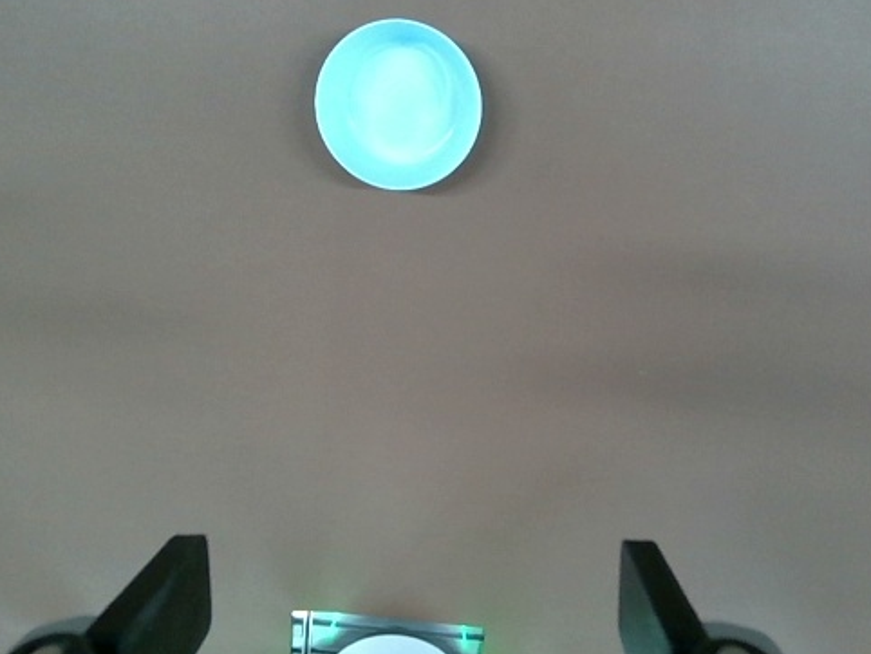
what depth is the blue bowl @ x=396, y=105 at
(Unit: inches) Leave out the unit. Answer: 21.3
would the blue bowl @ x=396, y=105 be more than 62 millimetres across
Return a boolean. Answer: true
